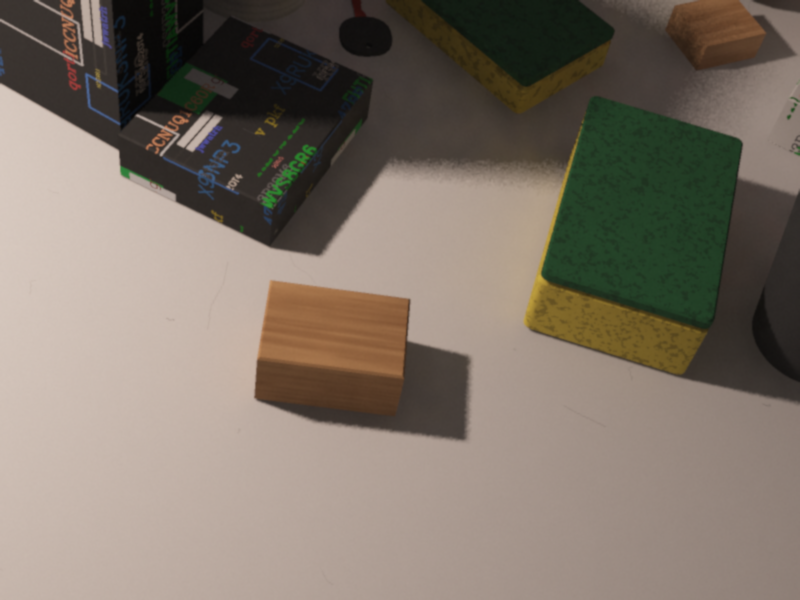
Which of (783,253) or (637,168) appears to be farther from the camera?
(637,168)

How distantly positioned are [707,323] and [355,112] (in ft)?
0.611

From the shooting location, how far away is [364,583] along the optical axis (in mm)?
453

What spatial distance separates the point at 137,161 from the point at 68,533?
0.555 ft

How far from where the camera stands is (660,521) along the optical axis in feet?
1.589

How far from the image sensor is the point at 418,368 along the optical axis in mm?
512

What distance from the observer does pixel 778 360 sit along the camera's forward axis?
1.741ft

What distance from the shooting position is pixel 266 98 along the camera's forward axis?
55.5cm

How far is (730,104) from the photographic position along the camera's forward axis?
2.075 feet

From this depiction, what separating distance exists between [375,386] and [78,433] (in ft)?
0.375

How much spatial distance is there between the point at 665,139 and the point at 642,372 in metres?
0.106

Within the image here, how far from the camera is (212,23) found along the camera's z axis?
0.618 meters

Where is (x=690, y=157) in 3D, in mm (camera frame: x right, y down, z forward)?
(128, -63, 548)

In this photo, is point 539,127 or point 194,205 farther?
point 539,127

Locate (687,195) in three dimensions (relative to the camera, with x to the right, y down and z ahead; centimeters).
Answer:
(12.3, -4.5, 53.4)

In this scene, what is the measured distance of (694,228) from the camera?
0.523 meters
